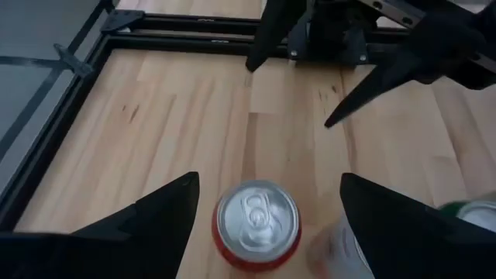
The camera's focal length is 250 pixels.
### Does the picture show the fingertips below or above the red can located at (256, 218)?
above

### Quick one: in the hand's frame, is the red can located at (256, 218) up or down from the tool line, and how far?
down 51 mm

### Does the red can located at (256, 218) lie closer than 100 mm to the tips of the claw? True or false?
true

